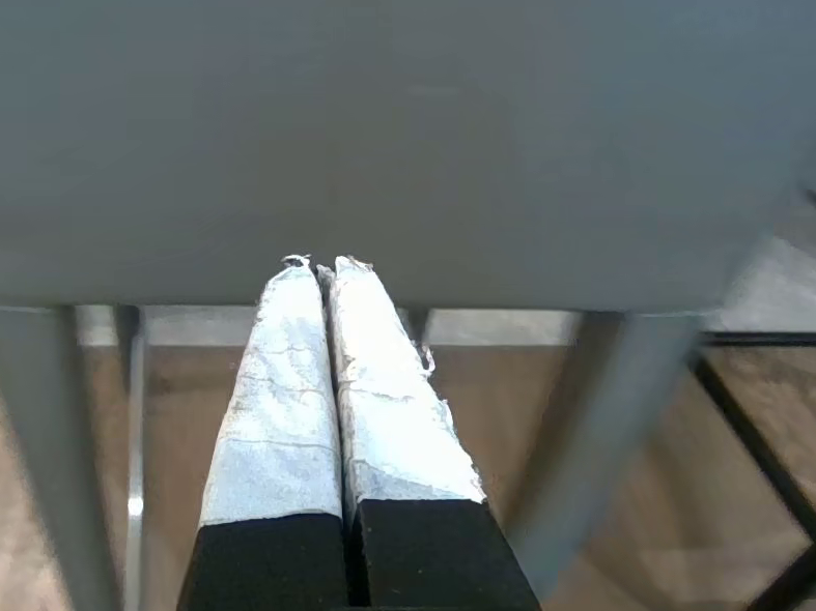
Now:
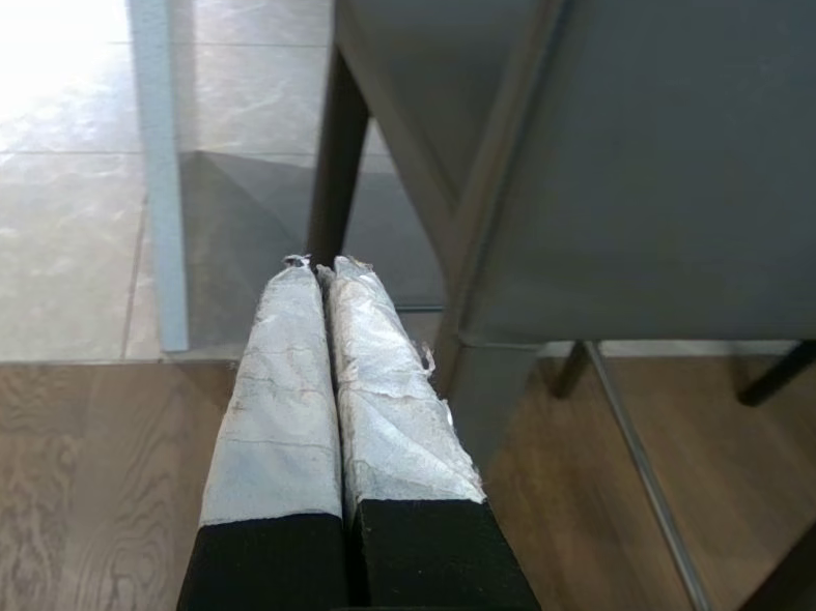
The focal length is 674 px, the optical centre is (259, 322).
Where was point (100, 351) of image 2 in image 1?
out of view
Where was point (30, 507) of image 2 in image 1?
out of view
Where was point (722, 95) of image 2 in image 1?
[13, 35]
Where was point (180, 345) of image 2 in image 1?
hidden
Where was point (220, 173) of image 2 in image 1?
hidden
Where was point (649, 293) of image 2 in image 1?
[94, 248]
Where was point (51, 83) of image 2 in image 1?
out of view
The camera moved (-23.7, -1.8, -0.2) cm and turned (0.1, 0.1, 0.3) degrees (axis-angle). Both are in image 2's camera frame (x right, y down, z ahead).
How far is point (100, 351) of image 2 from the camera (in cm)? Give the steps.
Same point in image 1: out of view, so can't triangulate
Depth by eye ≈ 101.0 cm
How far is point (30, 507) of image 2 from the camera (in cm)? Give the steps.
Same point in image 1: out of view, so can't triangulate
Depth by eye ≈ 82.1 cm
